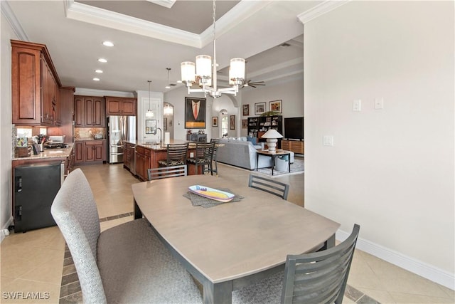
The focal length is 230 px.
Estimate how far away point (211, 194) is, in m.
1.710
